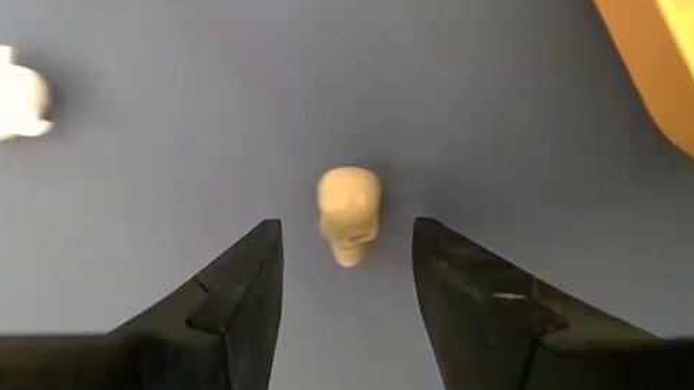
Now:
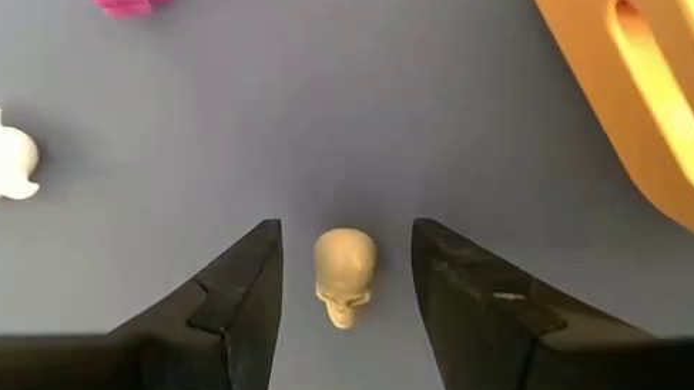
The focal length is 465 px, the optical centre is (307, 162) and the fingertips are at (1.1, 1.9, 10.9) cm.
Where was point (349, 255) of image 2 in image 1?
[354, 193]
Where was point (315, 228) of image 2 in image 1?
[321, 168]
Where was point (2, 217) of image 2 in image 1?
[15, 154]
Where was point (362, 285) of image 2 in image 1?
[368, 222]
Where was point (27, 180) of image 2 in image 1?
[39, 118]
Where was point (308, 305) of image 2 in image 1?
[312, 245]
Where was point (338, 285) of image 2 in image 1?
[342, 223]
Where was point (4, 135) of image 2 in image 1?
[14, 76]
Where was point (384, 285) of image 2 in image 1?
[390, 222]
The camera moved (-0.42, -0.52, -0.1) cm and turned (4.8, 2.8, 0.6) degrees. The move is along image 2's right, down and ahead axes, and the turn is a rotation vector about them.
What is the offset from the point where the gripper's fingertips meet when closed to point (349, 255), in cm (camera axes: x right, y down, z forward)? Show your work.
Match in image 1: (354, 193)
Lens distortion: small
Corrected for the turn = (354, 193) rotated by (-4.8, -2.8, -0.6) degrees = (332, 232)
Shift in y = 232 − 255 = -23 px
Pixels from centre = 232 − 162 = 70 px
Depth = (focal length × move down − pixels from centre × move ahead) / shift = (465 × (-0.52) − 70 × (-0.1)) / (-23) = (-241.8 − (-7)) / (-23) = -234.8 / (-23) = 10.2 cm
Right of the camera = (x − centre x) × depth / focal length = (349 − 307) × 10.2 / 465 = 0.9 cm
Down from the camera = (y − centre y) × depth / focal length = (255 − 162) × 10.2 / 465 = 2.0 cm
From the fingertips = (right, down, depth) − fingertips = (0.9, 2.0, 10.2) − (1.1, 1.9, 10.9) = (-0.2, 0.1, -0.7) cm
Between the fingers? yes
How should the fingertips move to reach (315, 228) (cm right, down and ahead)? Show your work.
Match in image 1: (321, 168)
Lens distortion: small
Corrected for the turn = (321, 168) rotated by (-4.8, -2.8, -0.6) degrees = (299, 207)
Shift in y = 207 − 228 = -21 px
Pixels from centre = 207 − 162 = 45 px
Depth = (focal length × move down − pixels from centre × move ahead) / shift = (465 × (-0.52) − 45 × (-0.1)) / (-21) = (-241.8 − (-4.5)) / (-21) = -237.3 / (-21) = 11.3 cm
Right of the camera = (x − centre x) × depth / focal length = (315 − 307) × 11.3 / 465 = 0.2 cm
Down from the camera = (y − centre y) × depth / focal length = (228 − 162) × 11.3 / 465 = 1.6 cm
From the fingertips = (right, down, depth) − fingertips = (0.2, 1.6, 11.3) − (1.1, 1.9, 10.9) = (-0.9, -0.3, 0.4) cm
Between the fingers? yes
